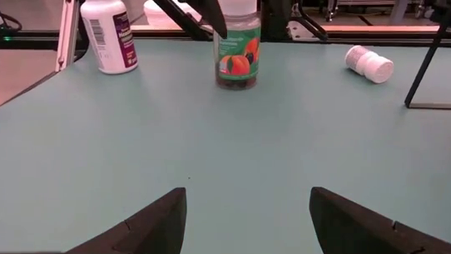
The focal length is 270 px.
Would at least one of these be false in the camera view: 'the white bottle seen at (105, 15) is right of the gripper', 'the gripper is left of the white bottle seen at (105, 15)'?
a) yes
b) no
a
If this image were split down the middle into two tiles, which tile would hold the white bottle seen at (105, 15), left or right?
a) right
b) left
b
